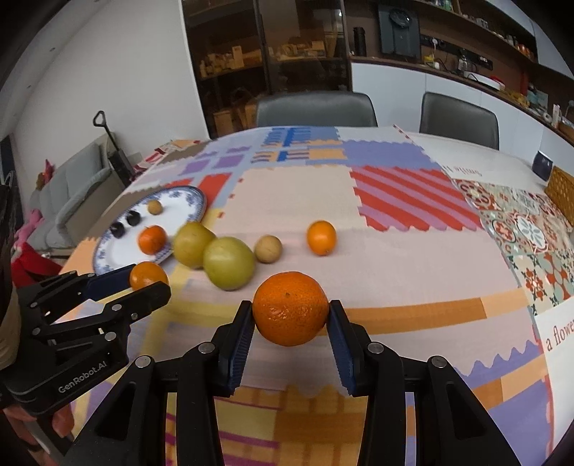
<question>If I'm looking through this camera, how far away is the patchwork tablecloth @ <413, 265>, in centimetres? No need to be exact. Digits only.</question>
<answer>20</answer>
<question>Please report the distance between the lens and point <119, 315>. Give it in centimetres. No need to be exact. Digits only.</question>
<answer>9</answer>
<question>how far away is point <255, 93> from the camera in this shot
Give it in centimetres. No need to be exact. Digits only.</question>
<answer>106</answer>
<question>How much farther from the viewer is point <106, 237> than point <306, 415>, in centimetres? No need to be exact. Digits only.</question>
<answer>17</answer>
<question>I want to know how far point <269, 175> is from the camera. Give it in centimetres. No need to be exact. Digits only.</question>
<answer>36</answer>
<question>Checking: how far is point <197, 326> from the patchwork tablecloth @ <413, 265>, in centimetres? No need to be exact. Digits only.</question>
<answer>22</answer>
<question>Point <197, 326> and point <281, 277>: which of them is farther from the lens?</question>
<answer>point <197, 326></answer>
